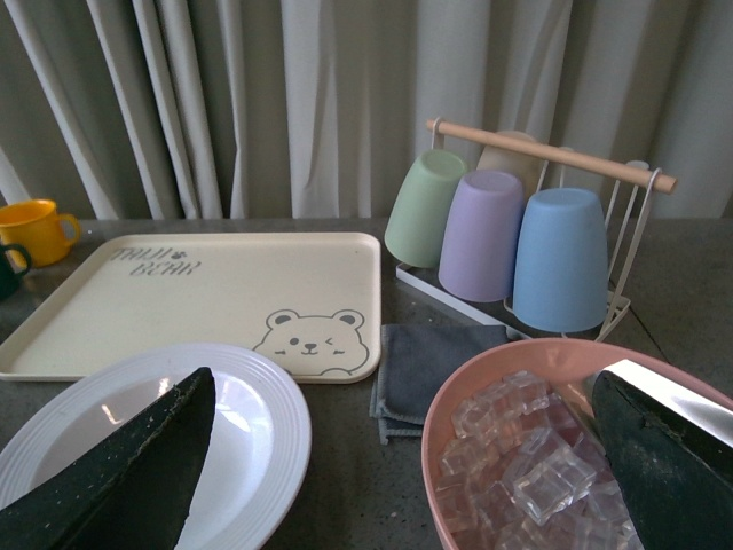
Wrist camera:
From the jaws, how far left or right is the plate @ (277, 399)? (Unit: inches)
3.1 in left

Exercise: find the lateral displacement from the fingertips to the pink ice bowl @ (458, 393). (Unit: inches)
2.0 in right

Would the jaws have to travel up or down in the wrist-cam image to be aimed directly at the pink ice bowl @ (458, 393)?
down

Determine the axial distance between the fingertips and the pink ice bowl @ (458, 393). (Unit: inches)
5.5 in

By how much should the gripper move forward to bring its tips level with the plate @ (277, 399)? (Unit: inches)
7.3 in

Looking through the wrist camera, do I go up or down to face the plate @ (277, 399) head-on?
down

